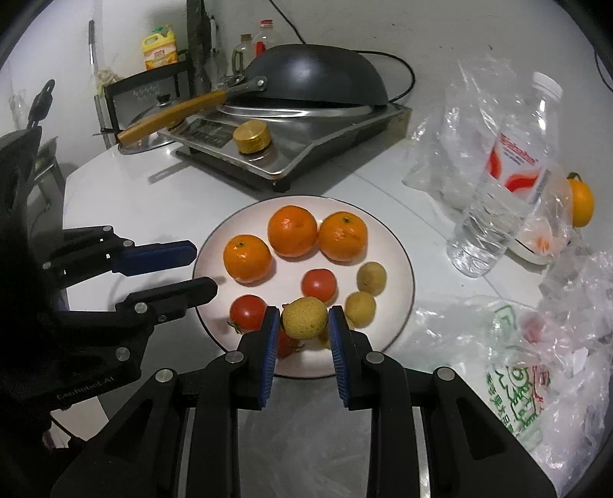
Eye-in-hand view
For the stray orange at x=248, y=258, the width is 3.8 centimetres.
The vector from the stray orange at x=248, y=258 to the plate at x=394, y=303 has a length of 11.8 centimetres.
